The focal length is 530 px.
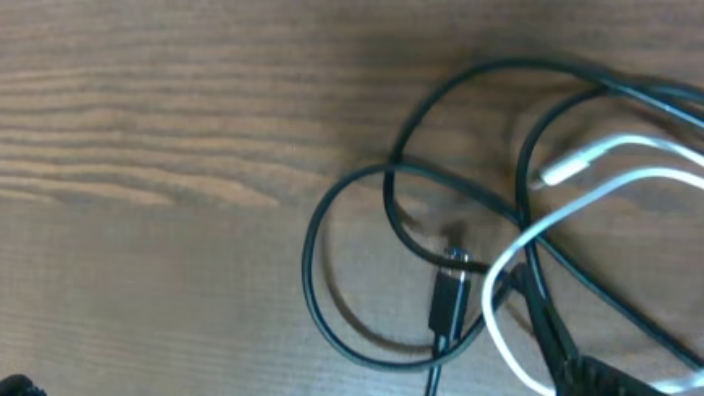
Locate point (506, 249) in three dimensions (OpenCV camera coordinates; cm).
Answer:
(6.8, 2.3, 24.2)

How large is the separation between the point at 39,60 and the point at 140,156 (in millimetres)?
95

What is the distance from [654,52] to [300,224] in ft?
0.57

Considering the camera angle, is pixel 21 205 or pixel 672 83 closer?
pixel 672 83

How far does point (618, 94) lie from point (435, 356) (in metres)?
0.14

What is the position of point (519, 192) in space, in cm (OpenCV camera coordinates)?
(7.4, -0.2, 24.3)

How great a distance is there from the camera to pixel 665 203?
0.23 m

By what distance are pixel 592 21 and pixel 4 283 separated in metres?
0.34

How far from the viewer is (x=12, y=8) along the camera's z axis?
30.7 centimetres

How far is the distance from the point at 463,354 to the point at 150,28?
0.24 meters

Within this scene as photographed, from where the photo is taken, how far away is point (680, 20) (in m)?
0.24

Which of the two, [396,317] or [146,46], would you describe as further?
[146,46]

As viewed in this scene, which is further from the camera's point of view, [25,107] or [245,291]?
[25,107]

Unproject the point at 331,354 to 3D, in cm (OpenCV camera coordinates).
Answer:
(-1.0, 7.5, 25.1)

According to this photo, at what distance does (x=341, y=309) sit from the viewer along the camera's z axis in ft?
0.83

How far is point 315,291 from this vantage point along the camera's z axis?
256 millimetres

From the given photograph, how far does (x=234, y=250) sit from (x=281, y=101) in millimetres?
80

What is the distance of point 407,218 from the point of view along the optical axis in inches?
9.90

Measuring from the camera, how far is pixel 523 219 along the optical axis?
0.795 ft

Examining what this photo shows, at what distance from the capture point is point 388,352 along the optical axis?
0.810 feet

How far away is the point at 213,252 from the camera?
0.27 metres
